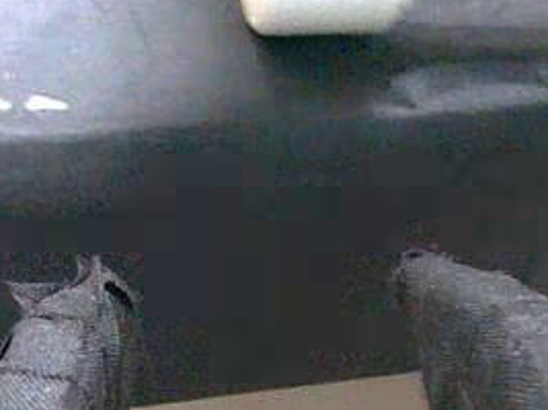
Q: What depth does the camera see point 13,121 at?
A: Relative to the camera, point 13,121 sits at a depth of 19.5 cm.
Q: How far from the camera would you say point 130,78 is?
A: Looking through the camera, point 130,78 is about 20.9 cm away.
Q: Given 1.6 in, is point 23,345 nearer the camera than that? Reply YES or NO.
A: NO
